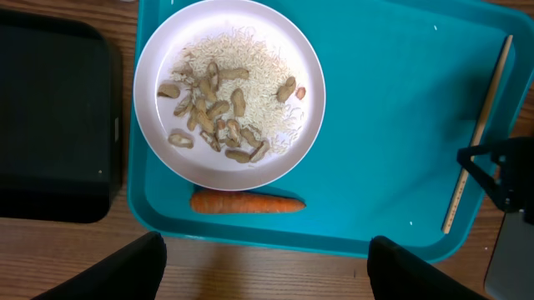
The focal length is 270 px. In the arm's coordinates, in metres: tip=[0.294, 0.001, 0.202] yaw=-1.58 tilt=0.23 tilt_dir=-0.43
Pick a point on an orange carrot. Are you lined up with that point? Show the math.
Orange carrot: at (214, 202)
Where the gripper would land: (249, 137)
Gap right in the picture ≈ -0.038 m
Gap up in the picture ≈ -0.068 m
Picture right, in the arm's axes = (cos(yaw), sin(yaw)) = (cos(-1.58), sin(-1.58)) = (-0.009, -1.000)
Picture up, in the arm's axes = (-sin(yaw), cos(yaw)) = (1.000, -0.009)
Move = gap right × picture right + gap up × picture up = -0.038 × (-0.009, -1.000) + (-0.068) × (1.000, -0.009) = (-0.068, 0.039) m
New position = tip + move = (0.294, 0.001) + (-0.068, 0.039) = (0.226, 0.040) m
Length of the move = √((-0.068)² + 0.039²) = 0.078 m
Lined up (within 0.02 m)? 0.078 ≥ 0.02, so no
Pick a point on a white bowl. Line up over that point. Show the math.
White bowl: at (209, 17)
Where the gripper would land: (249, 137)
Gap right in the picture ≈ -0.037 m
Gap up in the picture ≈ 0.115 m
Picture right, in the arm's axes = (cos(yaw), sin(yaw)) = (cos(-1.58), sin(-1.58)) = (-0.009, -1.000)
Picture up, in the arm's axes = (-sin(yaw), cos(yaw)) = (1.000, -0.009)
Move = gap right × picture right + gap up × picture up = -0.037 × (-0.009, -1.000) + 0.115 × (1.000, -0.009) = (0.115, 0.036) m
New position = tip + move = (0.294, 0.001) + (0.115, 0.036) = (0.409, 0.037) m
Length of the move = √(0.115² + 0.036²) = 0.121 m
Lined up before moving (within 0.02 m)? 0.121 ≥ 0.02, so no
